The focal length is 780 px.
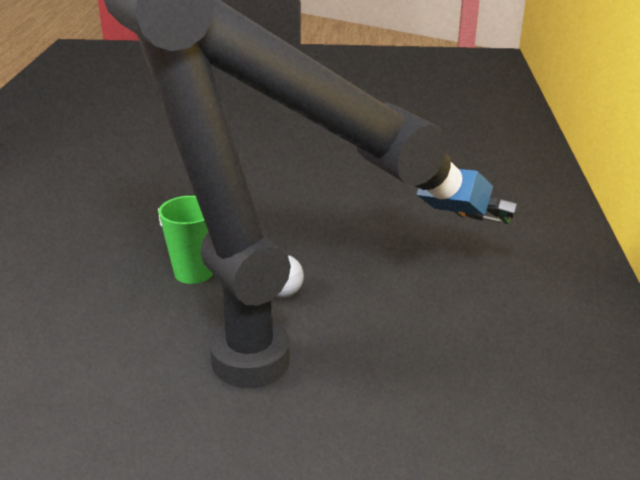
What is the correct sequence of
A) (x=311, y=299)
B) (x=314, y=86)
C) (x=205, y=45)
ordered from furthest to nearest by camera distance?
(x=311, y=299) > (x=314, y=86) > (x=205, y=45)

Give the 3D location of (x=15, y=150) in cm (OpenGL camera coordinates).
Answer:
(-53.1, 15.6, -136.4)

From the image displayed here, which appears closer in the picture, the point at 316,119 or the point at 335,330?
the point at 316,119

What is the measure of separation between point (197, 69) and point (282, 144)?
735 millimetres

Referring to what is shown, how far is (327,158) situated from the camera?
1.339m

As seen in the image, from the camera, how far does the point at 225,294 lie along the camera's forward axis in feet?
2.666

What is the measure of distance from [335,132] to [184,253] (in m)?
0.310

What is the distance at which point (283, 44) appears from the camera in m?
0.695

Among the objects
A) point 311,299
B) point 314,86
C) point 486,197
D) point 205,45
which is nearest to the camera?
point 205,45

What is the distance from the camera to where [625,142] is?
1093 millimetres

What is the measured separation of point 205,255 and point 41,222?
0.450 m

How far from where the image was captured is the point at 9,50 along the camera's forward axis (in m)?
3.897

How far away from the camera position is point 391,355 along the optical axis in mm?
893

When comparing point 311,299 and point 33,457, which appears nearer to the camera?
point 33,457

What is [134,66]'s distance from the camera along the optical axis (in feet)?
5.720

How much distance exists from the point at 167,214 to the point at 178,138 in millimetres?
323

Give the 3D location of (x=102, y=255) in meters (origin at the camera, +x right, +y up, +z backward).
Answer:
(-0.298, -0.021, -1.073)

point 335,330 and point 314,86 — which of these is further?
point 335,330

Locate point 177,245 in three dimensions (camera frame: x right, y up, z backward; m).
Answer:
(-0.179, -0.007, -0.980)

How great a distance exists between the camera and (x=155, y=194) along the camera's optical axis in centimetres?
122.6

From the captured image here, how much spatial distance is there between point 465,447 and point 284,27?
192.1 cm

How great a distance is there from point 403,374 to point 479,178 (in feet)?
0.791

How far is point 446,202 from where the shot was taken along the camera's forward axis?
3.030 feet
